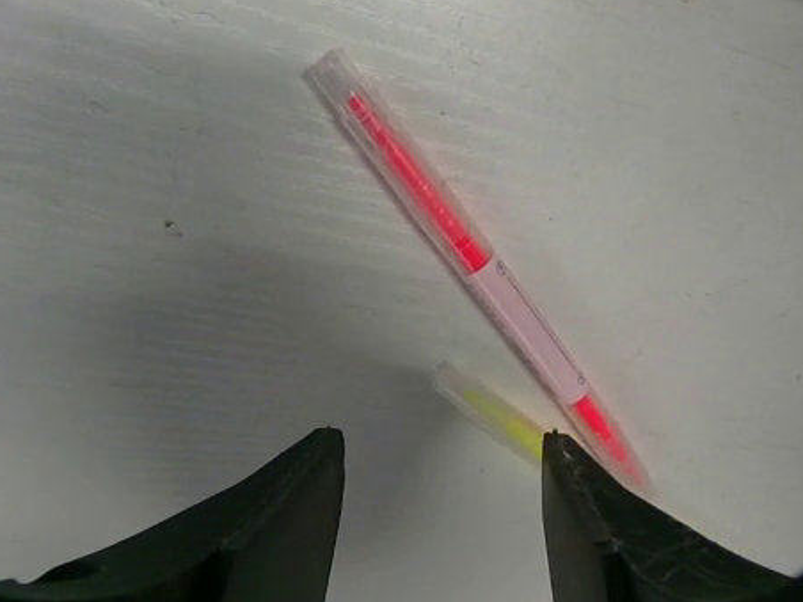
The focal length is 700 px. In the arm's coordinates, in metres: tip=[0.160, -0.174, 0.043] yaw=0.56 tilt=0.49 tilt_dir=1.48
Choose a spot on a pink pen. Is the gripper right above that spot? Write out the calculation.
Pink pen: pixel (361, 112)
Going straight down, the gripper lands at: (405, 376)
Offset right in the picture ≈ -0.007 m
Offset up in the picture ≈ 0.064 m
Picture right, in the arm's axes = (cos(yaw), sin(yaw)) = (cos(0.56), sin(0.56)) = (0.847, 0.531)
Picture up, in the arm's axes = (-sin(yaw), cos(yaw)) = (-0.531, 0.847)
Move = offset right × picture right + offset up × picture up = -0.007 × (0.847, 0.531) + 0.064 × (-0.531, 0.847) = (-0.040, 0.050) m
Goal = tip + move = (0.160, -0.174) + (-0.040, 0.050) = (0.120, -0.124) m
Length of the move = √((-0.040)² + 0.050²) = 0.064 m
Lined up (within 0.02 m)? 0.064 ≥ 0.02, so no
